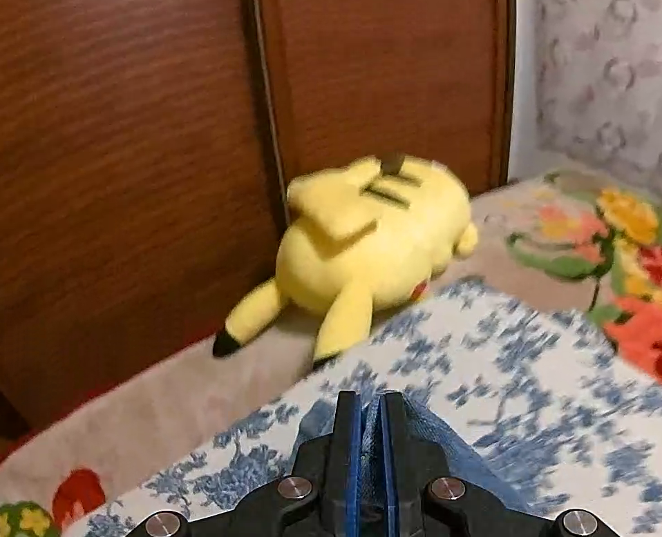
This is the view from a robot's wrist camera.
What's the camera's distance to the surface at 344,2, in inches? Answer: about 29.0 in
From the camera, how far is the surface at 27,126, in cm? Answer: about 52.7 cm
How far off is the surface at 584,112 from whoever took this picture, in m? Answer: about 1.594 m
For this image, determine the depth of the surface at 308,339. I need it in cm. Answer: about 70.2 cm
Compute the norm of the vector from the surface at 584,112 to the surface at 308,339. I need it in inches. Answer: about 65.3 in
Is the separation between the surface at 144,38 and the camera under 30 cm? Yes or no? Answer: no
